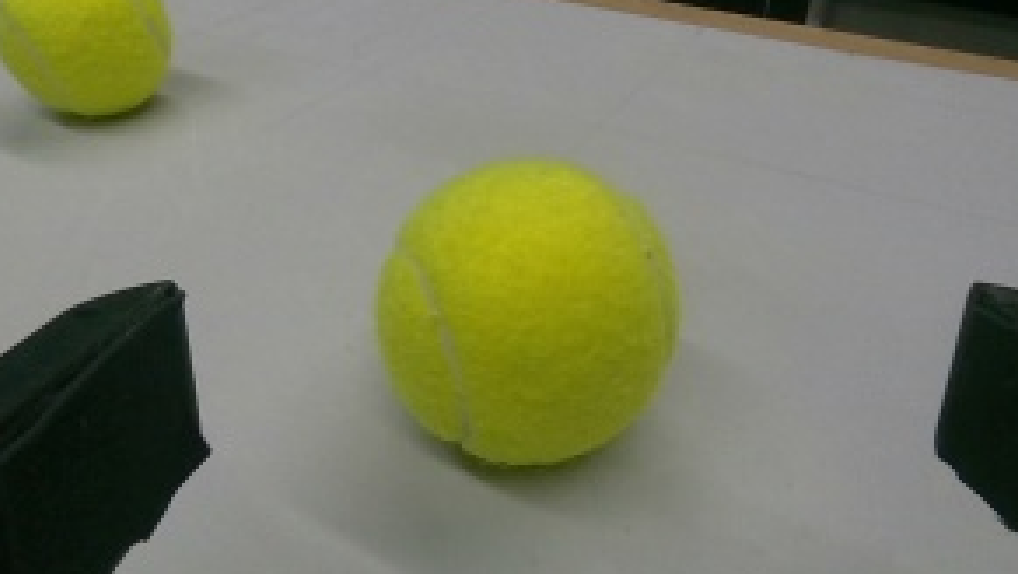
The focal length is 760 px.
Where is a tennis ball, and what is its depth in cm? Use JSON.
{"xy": [526, 306], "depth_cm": 13.7}
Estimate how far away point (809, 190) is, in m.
0.28
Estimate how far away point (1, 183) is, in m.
0.28
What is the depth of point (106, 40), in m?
0.29
